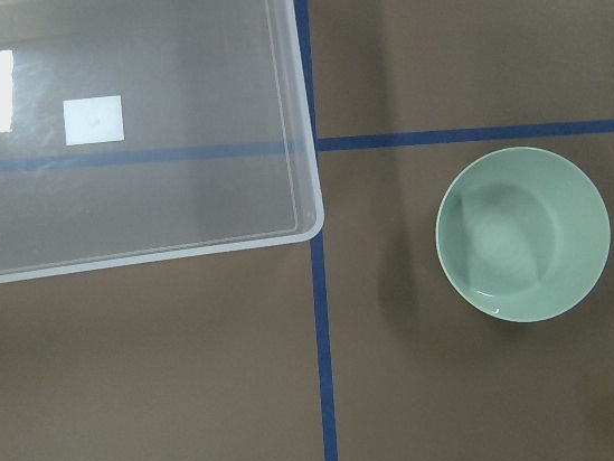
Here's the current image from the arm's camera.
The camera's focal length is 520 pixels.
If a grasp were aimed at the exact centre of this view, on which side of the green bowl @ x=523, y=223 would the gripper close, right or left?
left

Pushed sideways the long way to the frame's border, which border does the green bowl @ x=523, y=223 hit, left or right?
left

